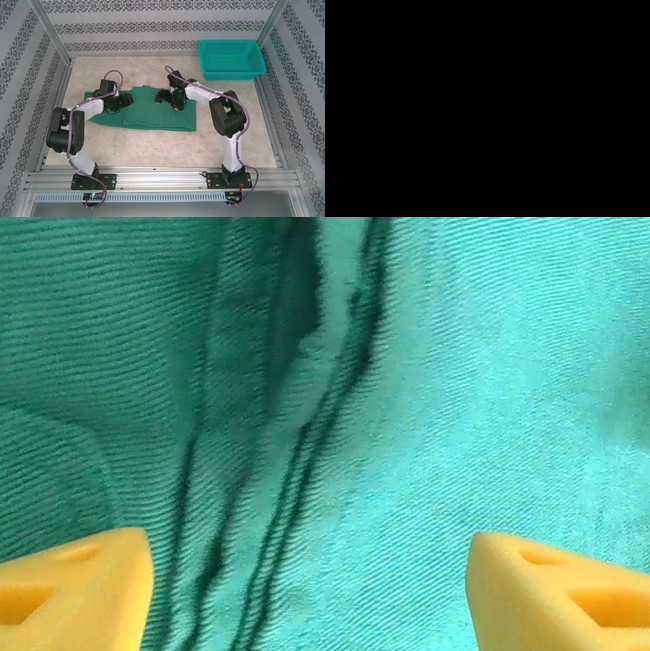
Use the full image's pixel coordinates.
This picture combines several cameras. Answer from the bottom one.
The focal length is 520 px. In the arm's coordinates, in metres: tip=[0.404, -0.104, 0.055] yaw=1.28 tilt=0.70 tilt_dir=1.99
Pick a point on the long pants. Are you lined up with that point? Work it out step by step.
Long pants: at (526, 348)
Going straight down, the gripper lands at: (257, 523)
Error right in the picture: about 0.093 m
Error up in the picture: about 0.039 m
Picture right, in the arm's axes = (cos(yaw), sin(yaw)) = (cos(1.28), sin(1.28)) = (0.287, 0.958)
Picture up, in the arm's axes = (-sin(yaw), cos(yaw)) = (-0.958, 0.287)
Move = error right * picture right + error up * picture up = 0.093 * (0.287, 0.958) + 0.039 * (-0.958, 0.287) = (-0.011, 0.100) m
Goal = tip + move = (0.404, -0.104) + (-0.011, 0.100) = (0.393, -0.004) m
Length of the move = sqrt((-0.011)^2 + 0.100^2) = 0.101 m
Lined up (within 0.02 m)? 0.101 >= 0.02, so no
